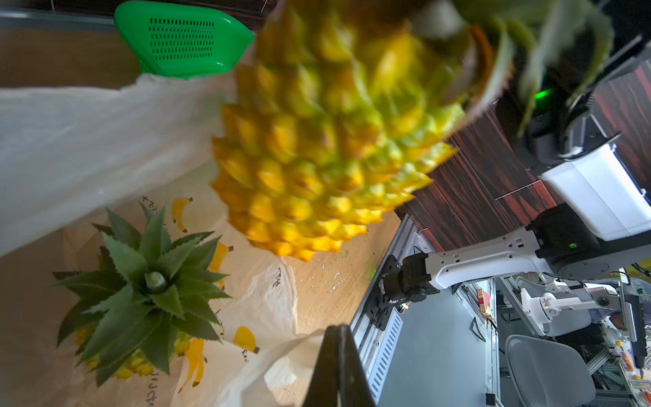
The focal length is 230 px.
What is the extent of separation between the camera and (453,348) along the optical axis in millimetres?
686

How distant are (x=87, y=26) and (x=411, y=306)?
34.90 inches

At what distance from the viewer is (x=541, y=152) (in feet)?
0.663

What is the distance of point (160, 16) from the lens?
0.390 metres

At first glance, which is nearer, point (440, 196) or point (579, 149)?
point (579, 149)

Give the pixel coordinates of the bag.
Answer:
[70,140]

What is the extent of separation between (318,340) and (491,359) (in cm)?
84.2

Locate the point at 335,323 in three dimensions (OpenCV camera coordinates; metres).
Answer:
(0.005, 0.228, 0.476)

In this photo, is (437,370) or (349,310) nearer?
(349,310)

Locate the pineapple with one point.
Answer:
[317, 140]

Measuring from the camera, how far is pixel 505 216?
667 mm

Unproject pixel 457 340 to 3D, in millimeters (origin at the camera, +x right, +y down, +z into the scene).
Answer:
(386, 392, 714)

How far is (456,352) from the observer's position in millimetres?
686

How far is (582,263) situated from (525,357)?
1.305 meters

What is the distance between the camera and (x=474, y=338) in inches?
30.72

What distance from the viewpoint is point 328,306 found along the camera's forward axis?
481 mm

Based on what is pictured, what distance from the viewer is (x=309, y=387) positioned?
6.5 cm

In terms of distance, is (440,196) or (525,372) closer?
(440,196)

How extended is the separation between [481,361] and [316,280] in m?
0.674

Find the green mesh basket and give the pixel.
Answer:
(184, 39)
